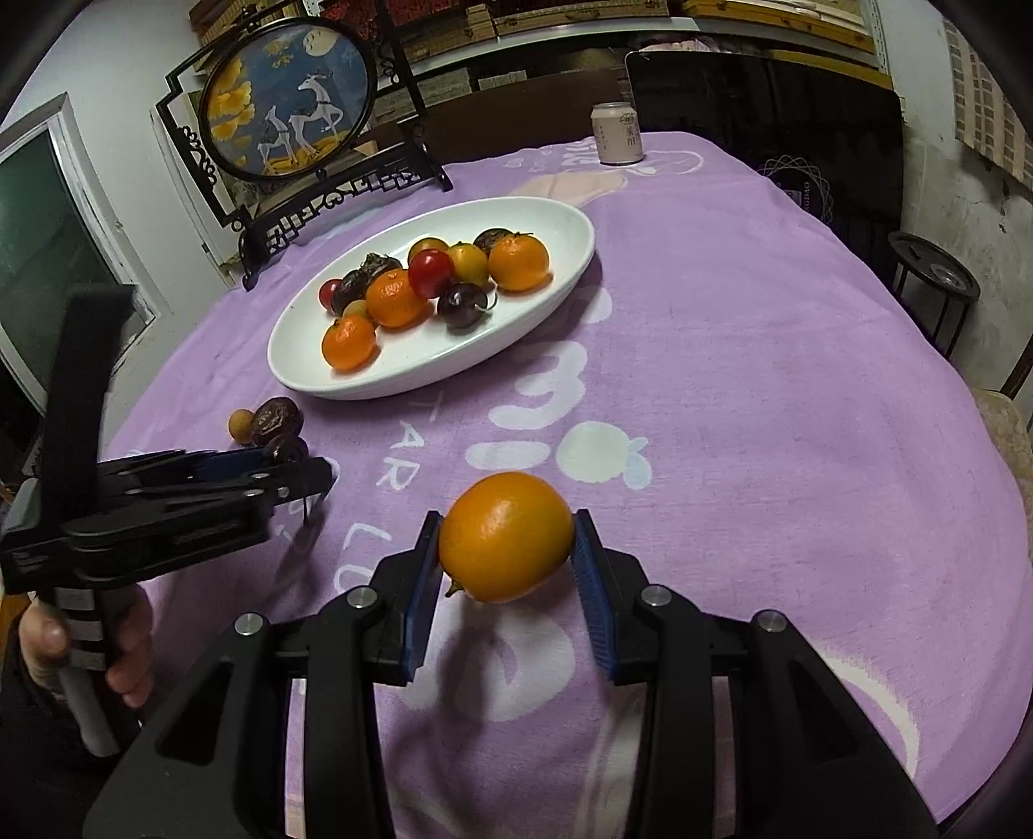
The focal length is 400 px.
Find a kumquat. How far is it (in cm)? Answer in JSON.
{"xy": [507, 535], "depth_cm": 9.9}
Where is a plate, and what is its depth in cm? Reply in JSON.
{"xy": [562, 226], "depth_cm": 27.8}
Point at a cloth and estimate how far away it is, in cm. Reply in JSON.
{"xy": [742, 386], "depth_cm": 16.3}
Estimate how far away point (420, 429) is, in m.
0.20
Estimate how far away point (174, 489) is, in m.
0.10
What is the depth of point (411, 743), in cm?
10.1
